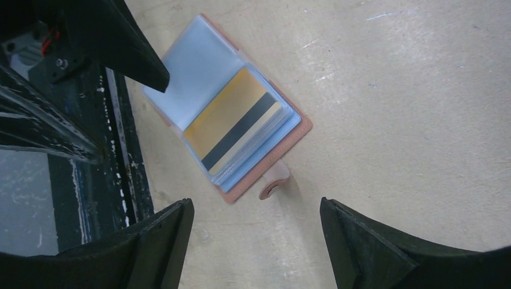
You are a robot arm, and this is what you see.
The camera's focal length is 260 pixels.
[request] What's the card holder at [237, 121]'s width? Roughly is fine.
[reply] ~10 centimeters.
[request] Along the viewing direction, how far away is the gold card at [243, 106]? Roughly is fine.
[reply] ~23 centimeters.
[request] How much length does the gold card at [243, 106] have? Roughly is fine.
[reply] ~9 centimeters.
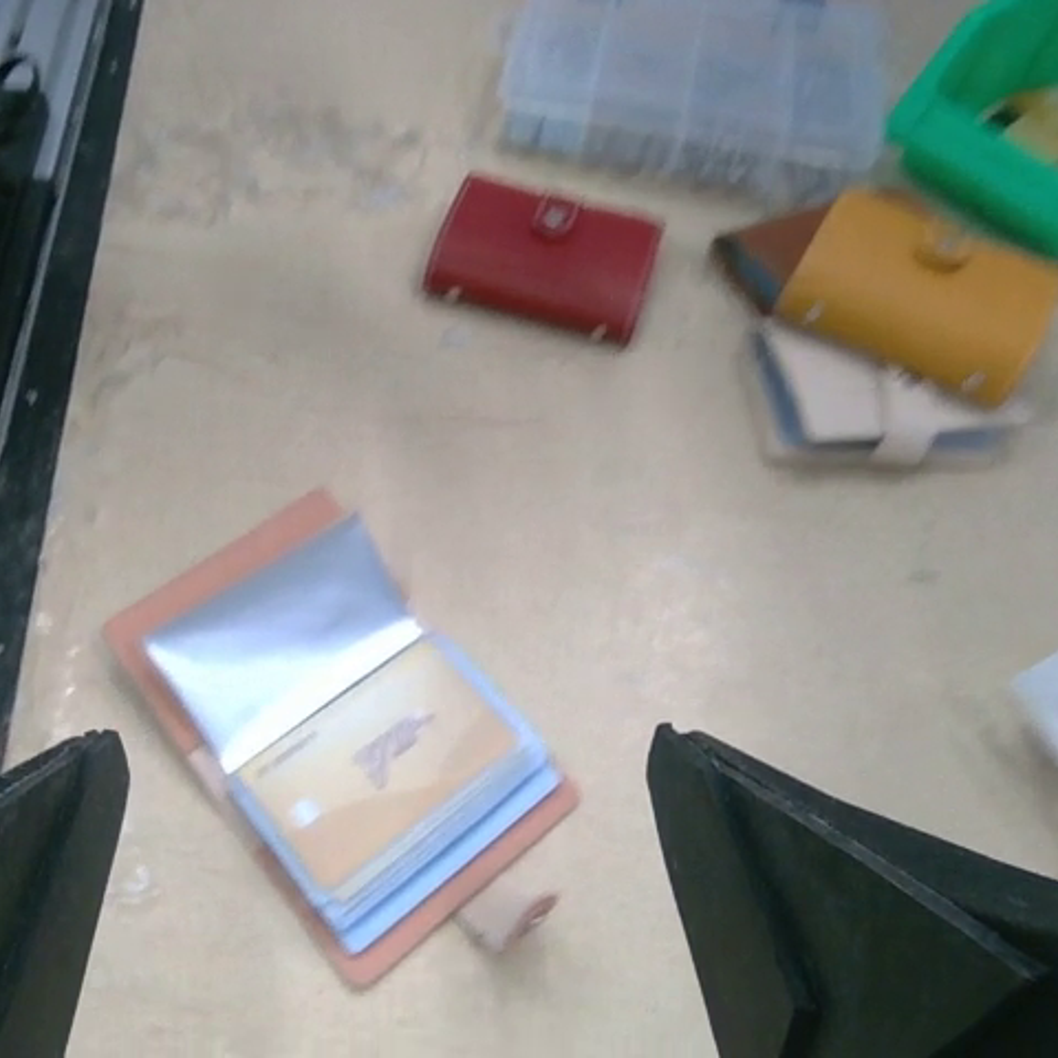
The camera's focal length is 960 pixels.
[request] What's the tan-gold credit card at [366, 770]'s width? Roughly is fine.
[reply] ~5 centimeters.
[request] Along the viewing direction, how far away is the tan-gold credit card at [366, 770]? Roughly is fine.
[reply] ~33 centimeters.
[request] How much length does the tan-gold credit card at [366, 770] have? Roughly is fine.
[reply] ~9 centimeters.
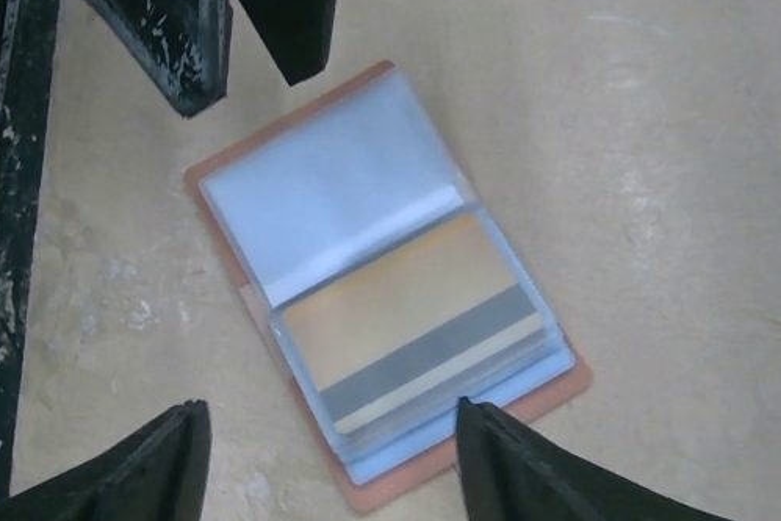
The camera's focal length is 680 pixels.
[request] Along the viewing direction, how far away is the tan-gold credit card at [410, 324]? Roughly is fine.
[reply] ~26 centimeters.
